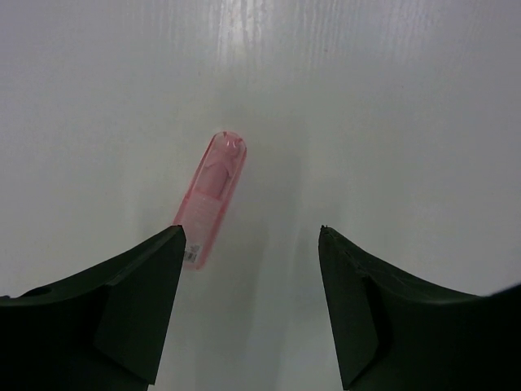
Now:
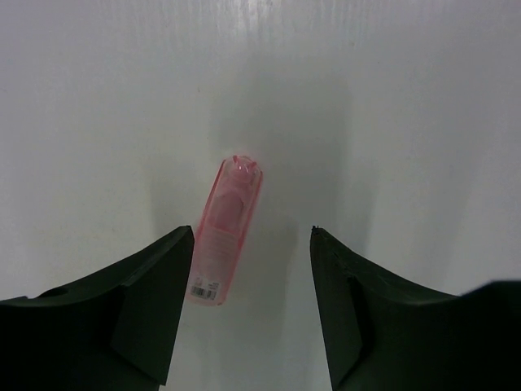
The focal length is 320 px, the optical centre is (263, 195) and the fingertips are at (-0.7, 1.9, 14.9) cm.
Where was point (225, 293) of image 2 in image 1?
[204, 258]
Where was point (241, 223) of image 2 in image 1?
[224, 193]
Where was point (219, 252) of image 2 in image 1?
[203, 216]
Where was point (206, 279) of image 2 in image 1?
[189, 242]
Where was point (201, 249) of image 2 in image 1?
[187, 214]
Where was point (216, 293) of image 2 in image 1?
[196, 256]
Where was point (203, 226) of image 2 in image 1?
[190, 193]
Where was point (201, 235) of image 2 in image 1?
[188, 203]
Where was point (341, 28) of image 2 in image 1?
[318, 37]
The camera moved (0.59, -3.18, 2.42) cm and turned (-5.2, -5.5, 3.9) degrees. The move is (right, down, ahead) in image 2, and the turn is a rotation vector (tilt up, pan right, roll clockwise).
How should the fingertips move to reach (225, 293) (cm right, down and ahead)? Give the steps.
Match in image 1: (204, 258)
Lens distortion: small
Without the rotation = (204, 258) rotated by (5.2, 5.5, -3.9) degrees = (239, 230)
Disparity in y = 230 - 293 = -63 px
Pixels from centre = 230 - 195 = 35 px
Depth = (focal length * move down - pixels from centre * move ahead) / disparity = (320 * (-3.18) - 35 * 2.42) / (-63) = (-1017.6 - 84.7) / (-63) = -1102.3 / (-63) = 17.5 cm
Right of the camera = (x - centre x) * depth / focal length = (225 - 263) * 17.5 / 320 = -2.1 cm
Down from the camera = (y - centre y) * depth / focal length = (293 - 195) * 17.5 / 320 = 5.4 cm
Offset = (right, down, depth) - fingertips = (-2.1, 5.4, 17.5) - (-0.7, 1.9, 14.9) = (-1.4, 3.5, 2.6) cm
Is that point where the fingertips would close? no
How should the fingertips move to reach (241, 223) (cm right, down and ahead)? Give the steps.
Match in image 1: (224, 193)
Lens distortion: small
Without the rotation = (224, 193) rotated by (5.2, 5.5, -3.9) degrees = (254, 166)
Disparity in y = 166 - 223 = -57 px
Pixels from centre = 166 - 195 = -29 px
Depth = (focal length * move down - pixels from centre * move ahead) / disparity = (320 * (-3.18) - (-29) * 2.42) / (-57) = (-1017.6 - (-70.18)) / (-57) = -947.42 / (-57) = 16.6 cm
Right of the camera = (x - centre x) * depth / focal length = (241 - 263) * 16.6 / 320 = -1.1 cm
Down from the camera = (y - centre y) * depth / focal length = (223 - 195) * 16.6 / 320 = 1.5 cm
Offset = (right, down, depth) - fingertips = (-1.1, 1.5, 16.6) - (-0.7, 1.9, 14.9) = (-0.4, -0.4, 1.7) cm
Is that point where the fingertips would close? maybe
